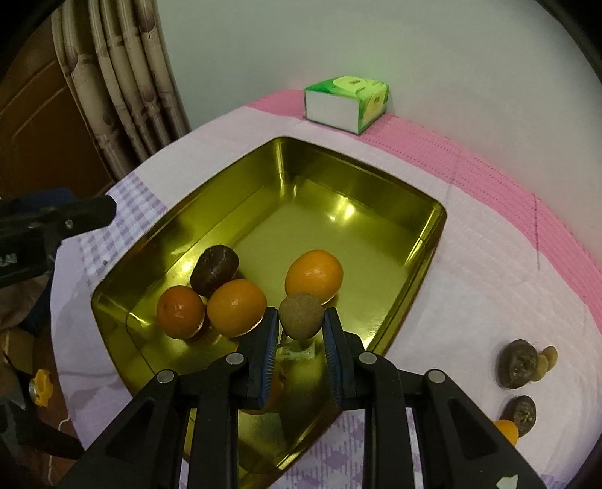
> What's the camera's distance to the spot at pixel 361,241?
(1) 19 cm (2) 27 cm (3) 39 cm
1
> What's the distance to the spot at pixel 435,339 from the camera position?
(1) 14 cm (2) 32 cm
1
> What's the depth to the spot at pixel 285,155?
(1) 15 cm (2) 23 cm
2
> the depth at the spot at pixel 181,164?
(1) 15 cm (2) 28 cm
2
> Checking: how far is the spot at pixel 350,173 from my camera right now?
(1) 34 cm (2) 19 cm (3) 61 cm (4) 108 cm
2
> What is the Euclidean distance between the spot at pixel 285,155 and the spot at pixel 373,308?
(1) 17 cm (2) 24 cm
1
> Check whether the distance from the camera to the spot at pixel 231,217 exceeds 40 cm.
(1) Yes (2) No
2
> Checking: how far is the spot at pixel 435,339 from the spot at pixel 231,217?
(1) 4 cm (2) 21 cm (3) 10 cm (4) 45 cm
2
